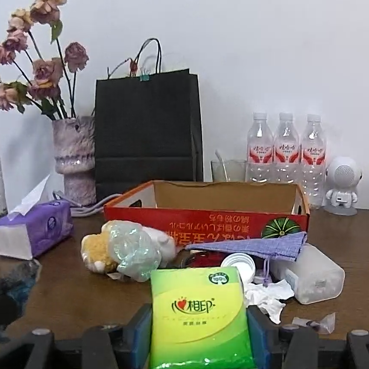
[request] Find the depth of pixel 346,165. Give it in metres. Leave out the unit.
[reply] 0.654
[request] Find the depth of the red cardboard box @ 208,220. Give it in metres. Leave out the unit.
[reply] 0.475
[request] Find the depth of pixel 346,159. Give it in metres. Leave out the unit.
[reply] 0.665
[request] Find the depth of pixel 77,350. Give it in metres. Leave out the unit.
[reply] 0.082
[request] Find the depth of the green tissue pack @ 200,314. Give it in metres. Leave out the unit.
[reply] 0.126
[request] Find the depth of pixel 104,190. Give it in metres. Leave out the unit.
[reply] 0.783
